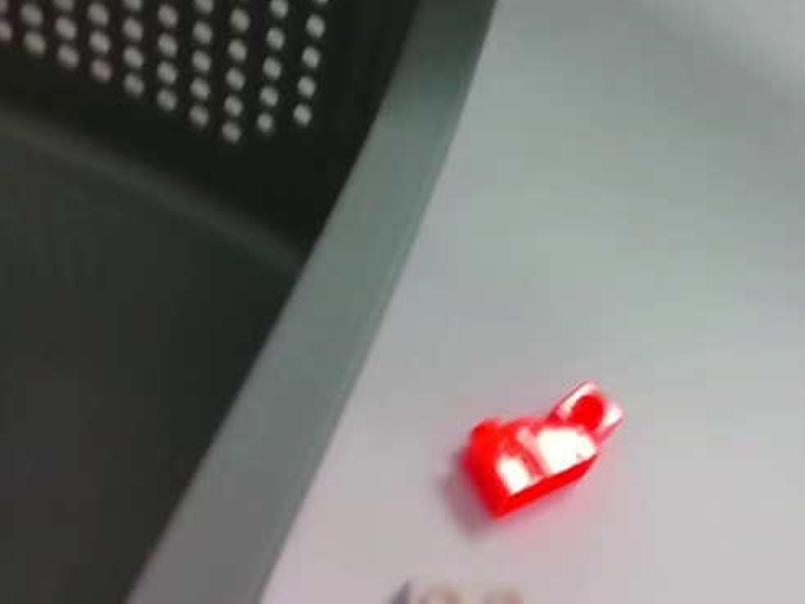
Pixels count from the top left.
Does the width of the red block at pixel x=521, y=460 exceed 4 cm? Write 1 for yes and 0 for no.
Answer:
0
